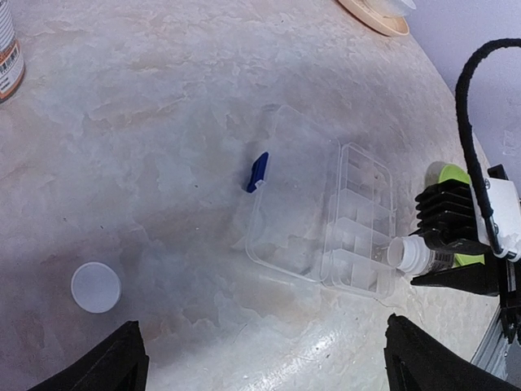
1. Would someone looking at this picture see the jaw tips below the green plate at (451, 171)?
yes
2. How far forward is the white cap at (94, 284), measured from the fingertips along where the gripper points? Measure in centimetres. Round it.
4 centimeters
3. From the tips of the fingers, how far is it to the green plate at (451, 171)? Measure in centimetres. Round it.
35 centimeters
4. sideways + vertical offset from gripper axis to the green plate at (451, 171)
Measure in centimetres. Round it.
25 centimeters to the right, 3 centimeters down
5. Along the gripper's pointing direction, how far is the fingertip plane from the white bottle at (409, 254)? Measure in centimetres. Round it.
10 centimeters
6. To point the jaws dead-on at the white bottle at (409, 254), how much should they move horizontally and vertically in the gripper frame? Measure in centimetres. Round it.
12 centimeters to the right, 4 centimeters down
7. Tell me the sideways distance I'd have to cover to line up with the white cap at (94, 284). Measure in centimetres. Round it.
9 centimeters to the left
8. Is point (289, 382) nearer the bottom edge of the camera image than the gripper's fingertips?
yes
